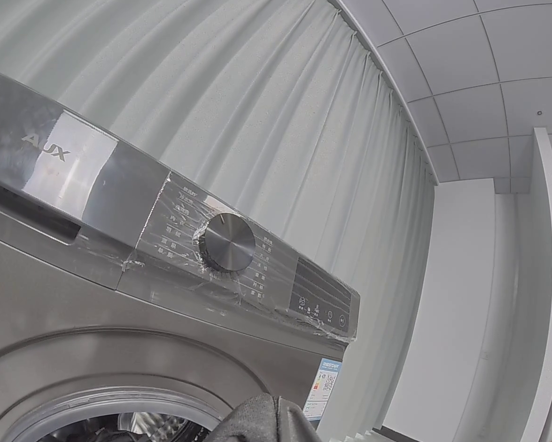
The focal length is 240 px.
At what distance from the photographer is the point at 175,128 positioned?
0.780m

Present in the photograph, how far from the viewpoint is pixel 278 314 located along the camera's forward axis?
0.274 m

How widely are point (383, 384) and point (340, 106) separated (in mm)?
2153

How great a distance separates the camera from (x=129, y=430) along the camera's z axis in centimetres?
29.9

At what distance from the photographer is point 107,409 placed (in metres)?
0.148

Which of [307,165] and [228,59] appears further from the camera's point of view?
[307,165]

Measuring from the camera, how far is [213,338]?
0.734ft

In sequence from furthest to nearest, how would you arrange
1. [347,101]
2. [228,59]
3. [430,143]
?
[430,143] > [347,101] > [228,59]

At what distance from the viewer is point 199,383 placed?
0.711ft

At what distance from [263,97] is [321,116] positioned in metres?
0.383

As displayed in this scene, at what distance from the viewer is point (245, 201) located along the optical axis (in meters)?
0.924

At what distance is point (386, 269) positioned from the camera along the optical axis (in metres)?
1.702

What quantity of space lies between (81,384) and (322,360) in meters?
0.319

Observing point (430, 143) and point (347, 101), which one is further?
point (430, 143)

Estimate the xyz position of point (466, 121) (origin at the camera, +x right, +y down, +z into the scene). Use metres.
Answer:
(1.790, -1.028, 1.964)

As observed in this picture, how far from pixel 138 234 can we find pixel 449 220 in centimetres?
310.7

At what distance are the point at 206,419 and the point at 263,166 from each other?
35.78 inches

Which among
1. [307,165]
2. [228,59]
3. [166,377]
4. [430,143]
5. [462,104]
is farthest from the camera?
[430,143]

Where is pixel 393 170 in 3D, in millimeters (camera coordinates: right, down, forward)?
(942, -433, 1895)

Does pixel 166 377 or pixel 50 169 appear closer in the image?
pixel 50 169

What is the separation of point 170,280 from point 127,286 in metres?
0.039

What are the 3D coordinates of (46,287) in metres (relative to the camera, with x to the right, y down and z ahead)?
(-0.178, 0.042, 0.138)

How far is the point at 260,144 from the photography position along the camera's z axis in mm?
1005
